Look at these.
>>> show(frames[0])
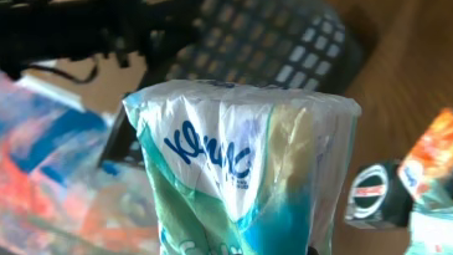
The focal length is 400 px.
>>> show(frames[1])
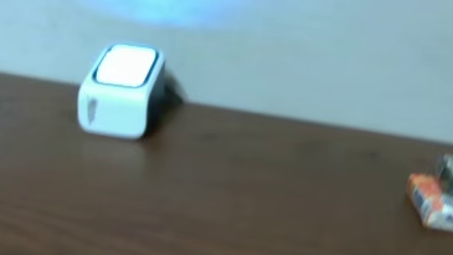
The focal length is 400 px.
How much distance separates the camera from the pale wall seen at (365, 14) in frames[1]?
545 mm
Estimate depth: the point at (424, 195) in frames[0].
300 mm
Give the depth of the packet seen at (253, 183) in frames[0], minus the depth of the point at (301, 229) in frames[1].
-310 mm
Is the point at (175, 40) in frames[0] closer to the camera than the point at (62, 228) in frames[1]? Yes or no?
No
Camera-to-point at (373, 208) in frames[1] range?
432 mm
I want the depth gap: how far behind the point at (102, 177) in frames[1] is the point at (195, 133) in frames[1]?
107 mm
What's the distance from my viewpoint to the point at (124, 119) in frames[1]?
518 mm
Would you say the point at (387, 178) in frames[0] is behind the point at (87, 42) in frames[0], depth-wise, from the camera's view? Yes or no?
No
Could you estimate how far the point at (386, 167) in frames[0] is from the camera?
372 mm
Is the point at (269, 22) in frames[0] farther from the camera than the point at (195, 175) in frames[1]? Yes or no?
Yes
